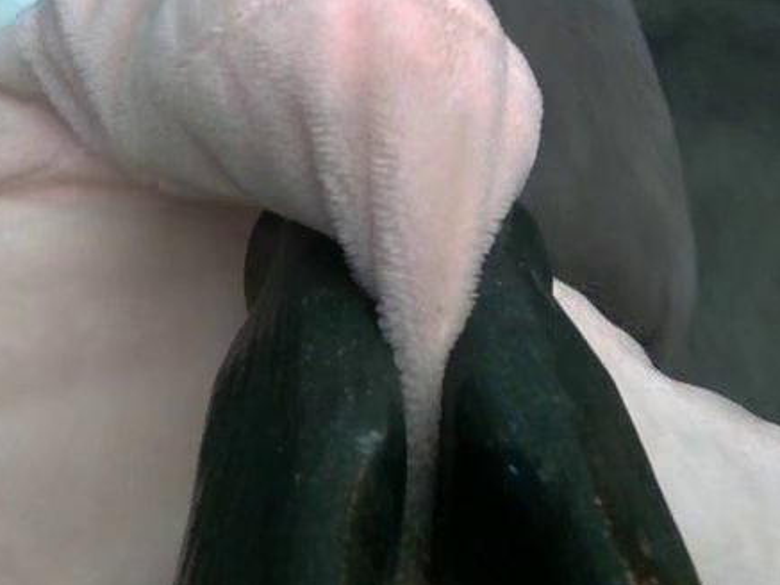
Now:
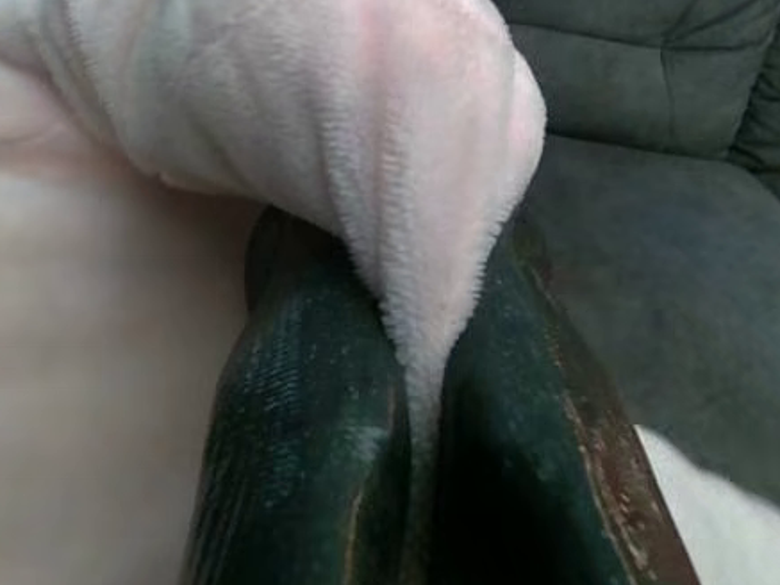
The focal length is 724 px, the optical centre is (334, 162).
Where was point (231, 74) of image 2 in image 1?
moved
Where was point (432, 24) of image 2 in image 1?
moved
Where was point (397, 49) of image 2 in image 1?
moved
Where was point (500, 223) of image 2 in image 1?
on the gripper
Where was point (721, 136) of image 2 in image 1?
out of view
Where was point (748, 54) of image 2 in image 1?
out of view
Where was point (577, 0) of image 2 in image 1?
out of view
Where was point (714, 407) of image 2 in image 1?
out of view
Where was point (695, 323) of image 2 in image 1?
out of view
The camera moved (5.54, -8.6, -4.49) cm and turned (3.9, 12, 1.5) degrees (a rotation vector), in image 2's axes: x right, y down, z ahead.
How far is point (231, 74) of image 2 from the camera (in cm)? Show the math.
Same point in image 1: it moved, so can't triangulate
Estimated depth ≈ 6.9 cm
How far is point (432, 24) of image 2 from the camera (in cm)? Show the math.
Same point in image 1: it moved, so can't triangulate
Estimated depth ≈ 6.7 cm
